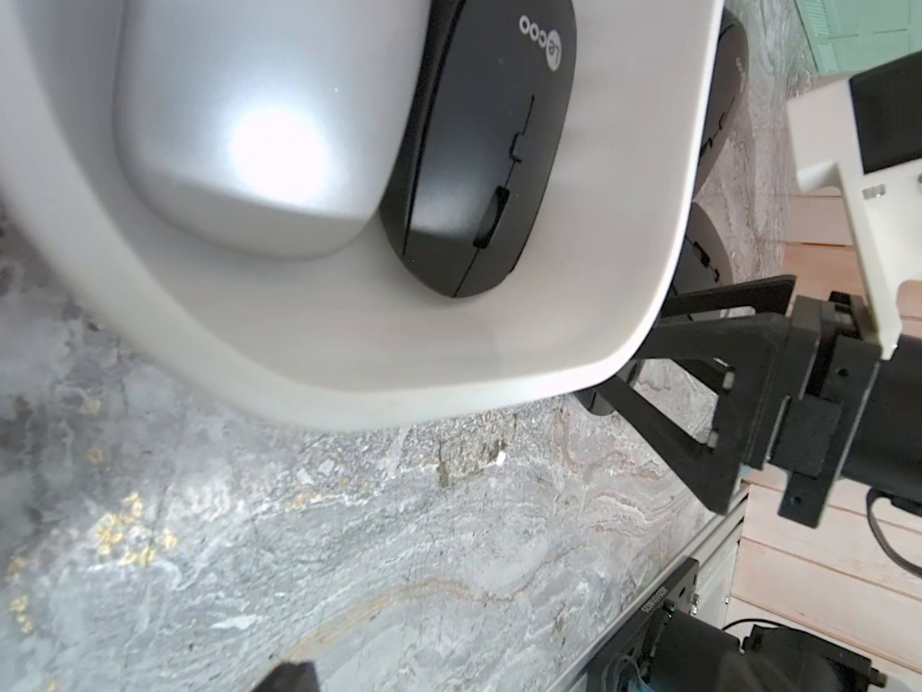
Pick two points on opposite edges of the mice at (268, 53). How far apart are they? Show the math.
Actual span ≈ 5.5 cm
Edge pixels: (122, 35), (417, 73)
Span in pixels = √((417 - 122)² + (73 - 35)²) = 297 px
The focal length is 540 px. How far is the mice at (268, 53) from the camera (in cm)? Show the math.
Distance = focal length · actual span / span in pixels = 540 · 5.5 / 297 = 10.0 cm
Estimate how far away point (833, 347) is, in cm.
18.1
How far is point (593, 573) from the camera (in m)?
0.328
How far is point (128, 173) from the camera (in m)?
0.091
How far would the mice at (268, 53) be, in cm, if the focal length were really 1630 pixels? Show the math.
Distance = focal length · actual span / span in pixels = 1630 · 5.5 / 297 = 30.2 cm
